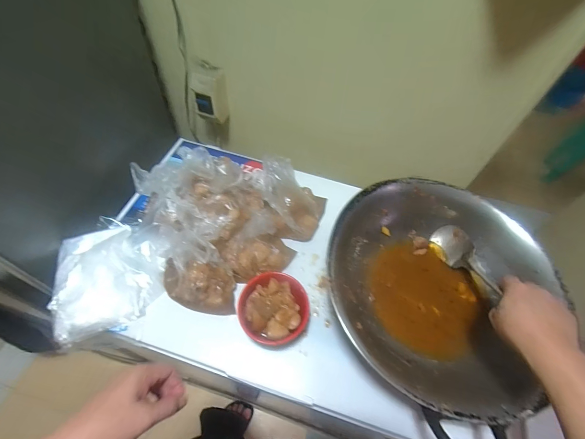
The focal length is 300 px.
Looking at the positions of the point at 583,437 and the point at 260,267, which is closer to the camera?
the point at 583,437

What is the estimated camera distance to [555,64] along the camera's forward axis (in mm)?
544

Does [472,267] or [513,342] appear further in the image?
[472,267]

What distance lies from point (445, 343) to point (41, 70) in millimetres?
940

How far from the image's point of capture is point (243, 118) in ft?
3.08

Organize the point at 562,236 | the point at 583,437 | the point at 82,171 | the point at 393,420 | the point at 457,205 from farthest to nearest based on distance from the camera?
the point at 562,236, the point at 82,171, the point at 457,205, the point at 393,420, the point at 583,437

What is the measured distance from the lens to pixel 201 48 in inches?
30.01

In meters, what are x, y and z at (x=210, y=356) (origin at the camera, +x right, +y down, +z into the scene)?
(-0.174, 0.290, 0.631)

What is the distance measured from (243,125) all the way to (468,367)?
0.84m

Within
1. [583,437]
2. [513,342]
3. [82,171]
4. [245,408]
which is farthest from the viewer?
[245,408]

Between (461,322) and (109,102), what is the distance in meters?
0.96

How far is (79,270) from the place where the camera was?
594mm

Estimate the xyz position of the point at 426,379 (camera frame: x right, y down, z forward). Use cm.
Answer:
(21.8, 26.0, 48.5)

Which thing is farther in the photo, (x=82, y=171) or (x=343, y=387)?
(x=82, y=171)

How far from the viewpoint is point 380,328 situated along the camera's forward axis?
0.56 meters

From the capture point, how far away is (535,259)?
1.883 feet

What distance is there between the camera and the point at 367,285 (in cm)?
60.5

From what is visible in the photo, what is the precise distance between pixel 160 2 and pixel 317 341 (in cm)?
80.3

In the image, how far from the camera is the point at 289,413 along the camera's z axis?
3.707ft

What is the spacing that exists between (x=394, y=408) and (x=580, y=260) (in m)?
1.35

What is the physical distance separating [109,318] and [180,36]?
2.096 feet

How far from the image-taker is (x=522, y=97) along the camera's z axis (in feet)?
1.98

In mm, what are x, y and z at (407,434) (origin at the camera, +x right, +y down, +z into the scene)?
(193, 363, 502)
